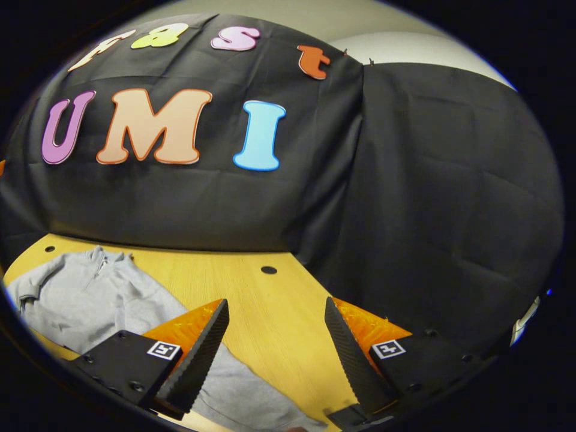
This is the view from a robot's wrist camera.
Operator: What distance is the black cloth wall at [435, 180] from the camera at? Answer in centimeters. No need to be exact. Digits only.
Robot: 56
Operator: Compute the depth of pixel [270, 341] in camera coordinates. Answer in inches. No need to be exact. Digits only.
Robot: 12
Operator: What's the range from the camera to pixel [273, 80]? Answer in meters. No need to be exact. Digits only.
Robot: 0.63
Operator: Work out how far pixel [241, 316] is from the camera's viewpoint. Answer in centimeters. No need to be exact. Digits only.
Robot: 38
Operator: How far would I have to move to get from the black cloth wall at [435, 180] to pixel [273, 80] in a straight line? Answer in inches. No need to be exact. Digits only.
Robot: 31
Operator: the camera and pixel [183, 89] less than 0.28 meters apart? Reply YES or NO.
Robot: NO
